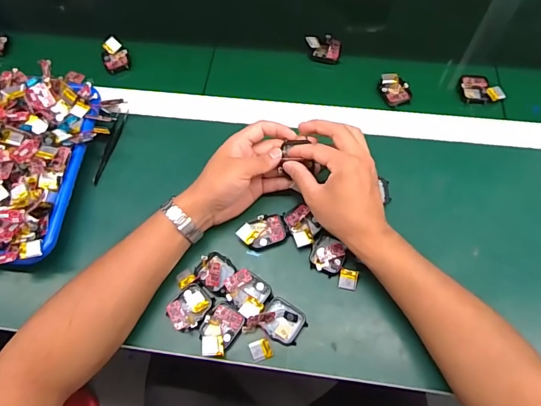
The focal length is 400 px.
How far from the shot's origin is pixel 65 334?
0.370 meters

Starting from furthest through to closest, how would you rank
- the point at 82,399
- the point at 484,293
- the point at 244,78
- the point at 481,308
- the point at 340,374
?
the point at 82,399 > the point at 244,78 > the point at 484,293 > the point at 340,374 > the point at 481,308

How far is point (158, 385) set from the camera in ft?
2.043

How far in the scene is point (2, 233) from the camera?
43.1 cm

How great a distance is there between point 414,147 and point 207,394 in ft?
1.538

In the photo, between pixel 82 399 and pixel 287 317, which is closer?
pixel 287 317

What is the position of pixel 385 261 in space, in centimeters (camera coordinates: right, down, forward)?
(11.1, 5.6, 38.4)

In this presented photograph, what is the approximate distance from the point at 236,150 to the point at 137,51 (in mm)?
273

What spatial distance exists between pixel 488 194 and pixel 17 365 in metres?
0.525

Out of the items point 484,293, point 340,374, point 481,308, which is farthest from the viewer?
point 484,293

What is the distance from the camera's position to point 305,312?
0.428 m

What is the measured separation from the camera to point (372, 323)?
1.389ft

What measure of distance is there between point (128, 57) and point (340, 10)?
629mm

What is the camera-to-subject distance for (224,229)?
18.38 inches

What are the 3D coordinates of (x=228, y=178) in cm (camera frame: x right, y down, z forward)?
(-4.4, -2.6, 41.3)

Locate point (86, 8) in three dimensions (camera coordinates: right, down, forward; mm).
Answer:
(-588, -623, 1279)

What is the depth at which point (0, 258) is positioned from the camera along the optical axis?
1.402ft

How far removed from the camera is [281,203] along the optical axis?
47.7 cm

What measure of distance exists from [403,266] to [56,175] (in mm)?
399

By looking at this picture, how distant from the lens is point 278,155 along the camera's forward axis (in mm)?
445

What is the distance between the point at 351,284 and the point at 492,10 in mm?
719

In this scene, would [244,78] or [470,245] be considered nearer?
[470,245]

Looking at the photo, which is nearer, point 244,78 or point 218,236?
point 218,236
